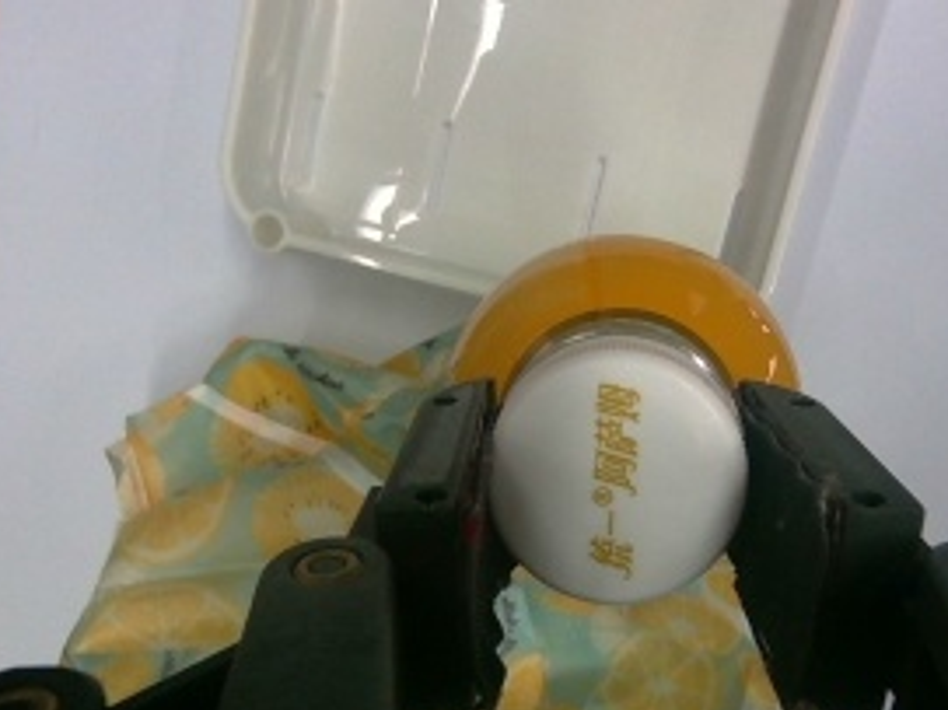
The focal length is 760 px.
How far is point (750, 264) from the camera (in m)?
0.29
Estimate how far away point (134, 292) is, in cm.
33.5
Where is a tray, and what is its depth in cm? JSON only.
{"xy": [330, 225], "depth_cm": 31.2}
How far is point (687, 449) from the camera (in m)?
0.09
